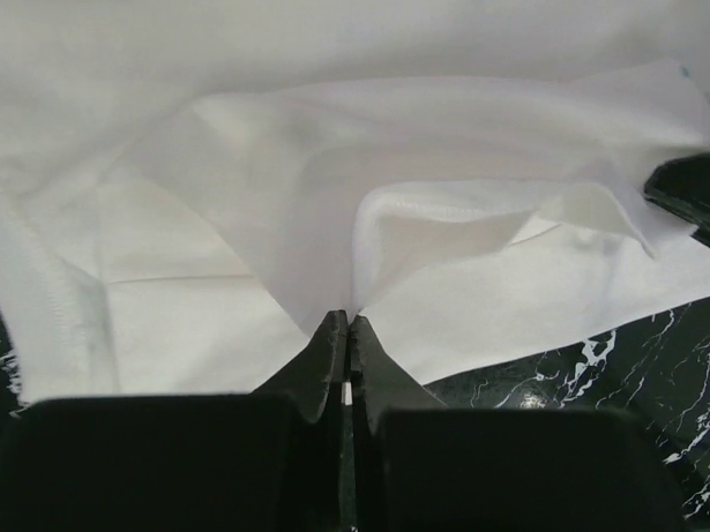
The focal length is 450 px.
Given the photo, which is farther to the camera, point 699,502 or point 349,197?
point 699,502

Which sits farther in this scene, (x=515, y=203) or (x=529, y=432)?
(x=515, y=203)

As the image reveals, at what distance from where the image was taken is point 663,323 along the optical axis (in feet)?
0.90

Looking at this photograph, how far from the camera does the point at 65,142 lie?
158 mm

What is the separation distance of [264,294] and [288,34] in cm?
10.2

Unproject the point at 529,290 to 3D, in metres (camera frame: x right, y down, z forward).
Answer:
(0.084, 0.012, 0.216)

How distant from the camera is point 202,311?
0.19 m

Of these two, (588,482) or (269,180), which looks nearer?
(588,482)

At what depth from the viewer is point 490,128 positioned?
0.561 feet

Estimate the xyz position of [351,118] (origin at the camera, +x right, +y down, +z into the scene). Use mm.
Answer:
(-1, -56, 169)

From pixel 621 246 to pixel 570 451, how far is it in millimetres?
224

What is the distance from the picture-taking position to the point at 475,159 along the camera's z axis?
17.3 cm

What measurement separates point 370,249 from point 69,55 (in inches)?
4.80

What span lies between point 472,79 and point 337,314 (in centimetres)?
10.4

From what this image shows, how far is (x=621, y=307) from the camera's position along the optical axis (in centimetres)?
24.4

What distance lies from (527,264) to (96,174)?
0.18 meters

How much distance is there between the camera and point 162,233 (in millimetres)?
174

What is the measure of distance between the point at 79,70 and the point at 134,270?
2.88 inches

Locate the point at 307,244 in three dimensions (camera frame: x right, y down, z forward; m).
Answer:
(-0.019, -0.009, 0.183)

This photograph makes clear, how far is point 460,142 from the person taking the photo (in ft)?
0.57

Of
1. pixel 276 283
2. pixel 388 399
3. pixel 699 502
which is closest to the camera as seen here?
pixel 388 399

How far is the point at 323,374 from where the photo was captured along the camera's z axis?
9.3 cm

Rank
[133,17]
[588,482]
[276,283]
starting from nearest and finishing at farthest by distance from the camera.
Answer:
[588,482] < [133,17] < [276,283]
